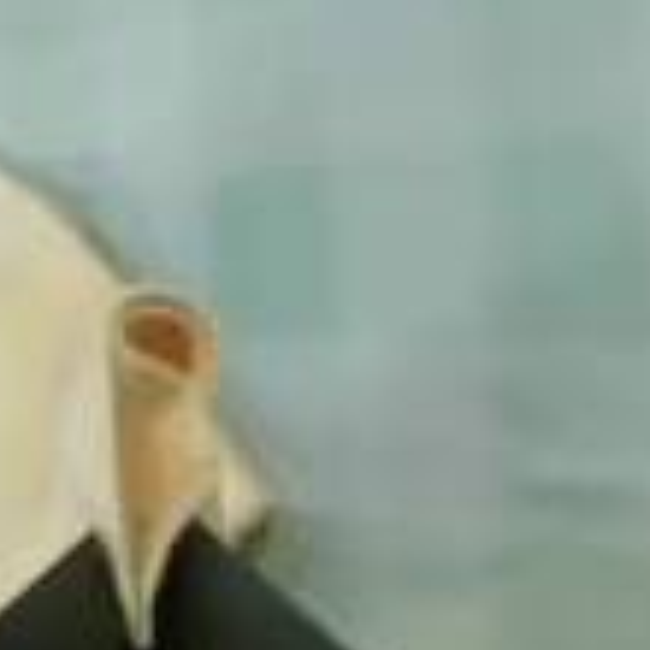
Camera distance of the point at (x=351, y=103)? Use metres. ~0.284 metres
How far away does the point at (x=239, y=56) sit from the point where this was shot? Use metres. ~0.303 metres
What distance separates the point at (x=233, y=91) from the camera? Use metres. ~0.304 metres
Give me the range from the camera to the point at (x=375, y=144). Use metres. ~0.280 metres
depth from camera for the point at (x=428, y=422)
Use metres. ~0.281 metres
